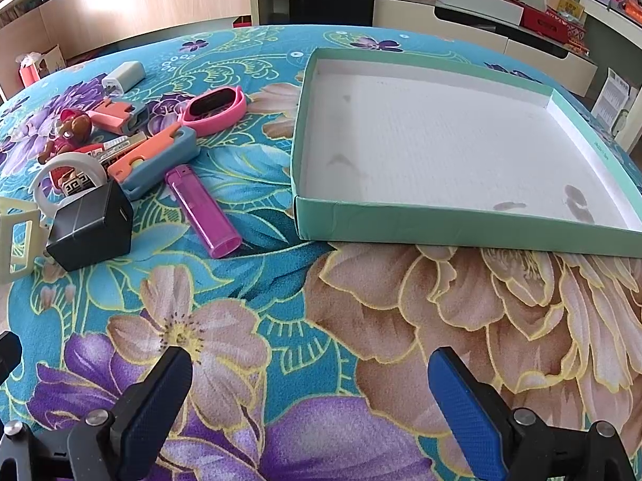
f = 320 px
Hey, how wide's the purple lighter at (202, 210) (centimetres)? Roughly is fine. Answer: About 2 centimetres.
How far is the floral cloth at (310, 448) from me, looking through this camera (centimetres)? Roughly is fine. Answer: About 12 centimetres.
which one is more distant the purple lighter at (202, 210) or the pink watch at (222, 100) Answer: The pink watch.
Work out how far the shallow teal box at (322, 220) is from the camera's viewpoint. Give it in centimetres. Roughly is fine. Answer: About 16 centimetres.
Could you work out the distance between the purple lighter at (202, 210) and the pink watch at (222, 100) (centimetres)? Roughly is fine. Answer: About 14 centimetres.
